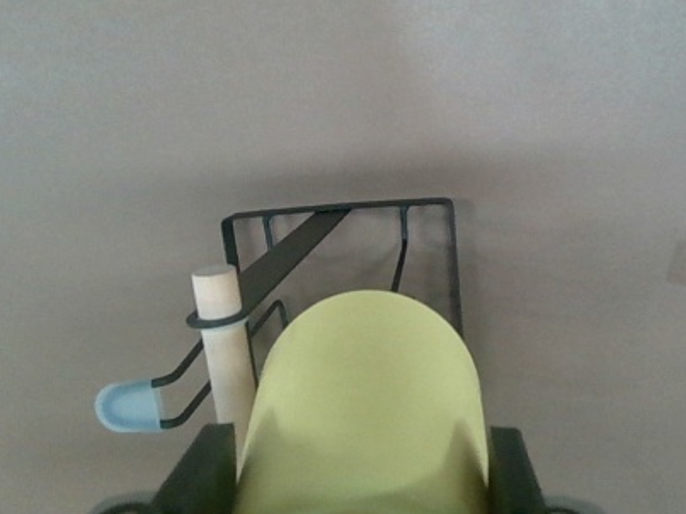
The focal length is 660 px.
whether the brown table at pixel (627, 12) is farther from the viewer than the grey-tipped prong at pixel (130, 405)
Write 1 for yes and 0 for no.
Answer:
1
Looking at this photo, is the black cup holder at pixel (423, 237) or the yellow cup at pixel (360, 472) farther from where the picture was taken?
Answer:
the black cup holder
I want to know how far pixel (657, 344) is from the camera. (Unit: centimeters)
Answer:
around 35.2 cm
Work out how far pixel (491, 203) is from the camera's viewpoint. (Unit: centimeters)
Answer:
around 35.2 cm
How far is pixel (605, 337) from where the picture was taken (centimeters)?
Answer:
around 35.8 cm
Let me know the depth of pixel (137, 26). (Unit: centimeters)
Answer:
around 37.0 cm
